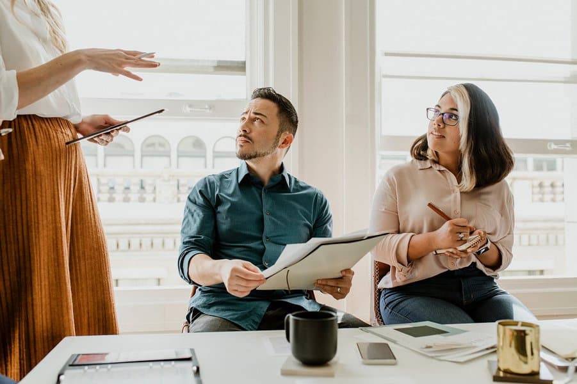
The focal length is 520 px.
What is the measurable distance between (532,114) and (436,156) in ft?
3.07

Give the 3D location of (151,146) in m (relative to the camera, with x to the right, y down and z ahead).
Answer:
(-0.66, -0.22, 2.51)

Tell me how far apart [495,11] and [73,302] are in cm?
243

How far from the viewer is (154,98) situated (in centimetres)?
240

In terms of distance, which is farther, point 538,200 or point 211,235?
point 538,200

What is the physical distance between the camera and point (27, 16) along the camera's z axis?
1509 mm

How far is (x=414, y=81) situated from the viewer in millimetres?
2617

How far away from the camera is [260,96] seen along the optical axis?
2.04 m

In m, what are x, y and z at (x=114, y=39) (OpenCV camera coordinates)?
(-0.80, -0.71, 2.39)

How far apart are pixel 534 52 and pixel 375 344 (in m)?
2.21

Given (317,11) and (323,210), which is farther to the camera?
(317,11)

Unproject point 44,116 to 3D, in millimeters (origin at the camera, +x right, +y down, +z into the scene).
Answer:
(-716, -221, 1521)

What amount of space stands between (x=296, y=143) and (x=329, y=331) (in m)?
1.43

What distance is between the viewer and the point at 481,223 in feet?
6.58

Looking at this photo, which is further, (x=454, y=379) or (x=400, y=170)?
(x=400, y=170)

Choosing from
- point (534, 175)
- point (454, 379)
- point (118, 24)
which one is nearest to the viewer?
point (454, 379)

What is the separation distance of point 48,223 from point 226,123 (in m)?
1.23

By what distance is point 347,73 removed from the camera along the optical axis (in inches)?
95.8

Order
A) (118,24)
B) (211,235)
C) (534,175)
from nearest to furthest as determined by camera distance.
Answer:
(211,235) → (118,24) → (534,175)

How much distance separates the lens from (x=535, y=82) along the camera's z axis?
108 inches

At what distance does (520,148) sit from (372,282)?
120 centimetres

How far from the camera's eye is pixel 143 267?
8.34 ft

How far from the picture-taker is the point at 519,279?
2648mm
